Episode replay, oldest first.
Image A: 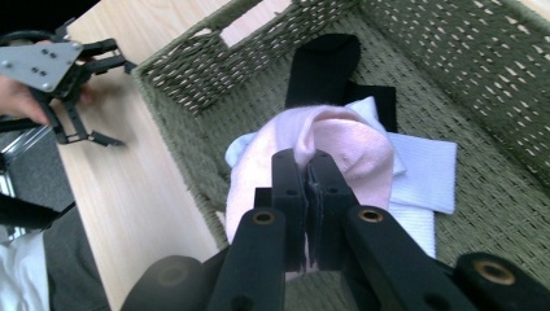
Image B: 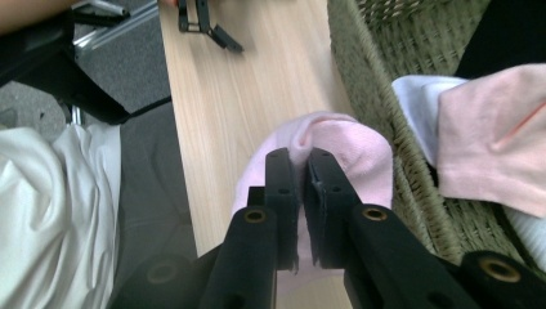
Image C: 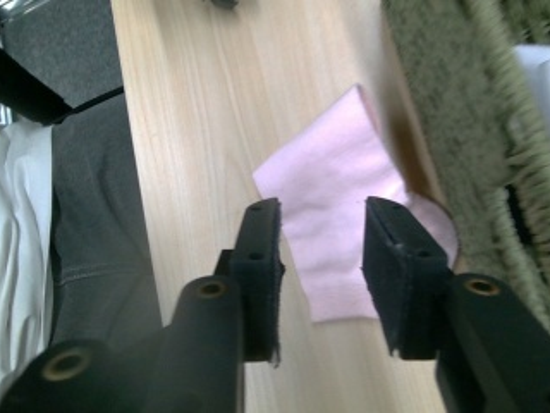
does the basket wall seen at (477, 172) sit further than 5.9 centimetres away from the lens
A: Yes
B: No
A
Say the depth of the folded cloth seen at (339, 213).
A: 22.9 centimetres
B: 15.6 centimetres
A
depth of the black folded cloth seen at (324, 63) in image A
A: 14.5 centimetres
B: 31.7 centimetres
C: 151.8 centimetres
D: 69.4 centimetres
B
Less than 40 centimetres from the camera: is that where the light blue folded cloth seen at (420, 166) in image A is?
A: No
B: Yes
B
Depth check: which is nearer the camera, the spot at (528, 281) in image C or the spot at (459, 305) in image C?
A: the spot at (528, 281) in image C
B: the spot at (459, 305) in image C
B
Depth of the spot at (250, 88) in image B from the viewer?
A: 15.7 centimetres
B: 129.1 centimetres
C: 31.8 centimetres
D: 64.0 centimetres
C
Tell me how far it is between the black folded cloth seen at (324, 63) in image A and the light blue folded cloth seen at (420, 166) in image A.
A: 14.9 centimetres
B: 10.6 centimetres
A
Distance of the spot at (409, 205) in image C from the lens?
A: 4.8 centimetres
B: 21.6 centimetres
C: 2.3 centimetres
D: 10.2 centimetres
B
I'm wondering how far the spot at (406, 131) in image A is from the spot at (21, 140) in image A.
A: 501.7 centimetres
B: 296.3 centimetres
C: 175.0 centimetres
C
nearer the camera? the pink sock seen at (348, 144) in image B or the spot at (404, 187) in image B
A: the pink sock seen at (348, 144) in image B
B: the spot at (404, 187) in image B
A
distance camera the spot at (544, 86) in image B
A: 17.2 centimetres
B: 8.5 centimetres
A
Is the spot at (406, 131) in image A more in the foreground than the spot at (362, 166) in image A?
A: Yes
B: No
B
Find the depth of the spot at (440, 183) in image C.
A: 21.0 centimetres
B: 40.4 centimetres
A
